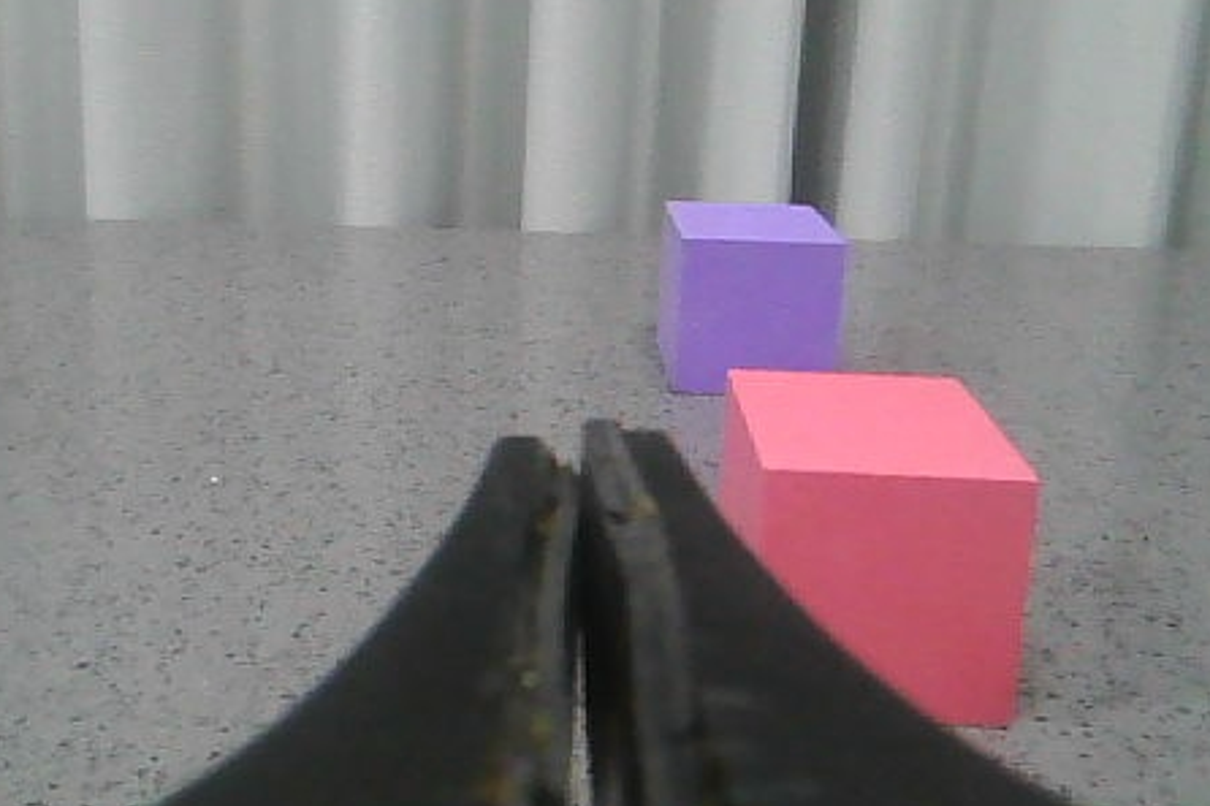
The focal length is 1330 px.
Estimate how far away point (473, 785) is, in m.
0.064
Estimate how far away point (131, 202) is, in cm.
69.4
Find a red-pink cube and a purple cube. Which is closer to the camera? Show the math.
Red-pink cube: pixel (877, 489), depth ≈ 28.3 cm
Purple cube: pixel (750, 299), depth ≈ 47.6 cm
Compare the depths: 28.3 < 47.6
Closer: red-pink cube
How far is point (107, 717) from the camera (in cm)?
28.8
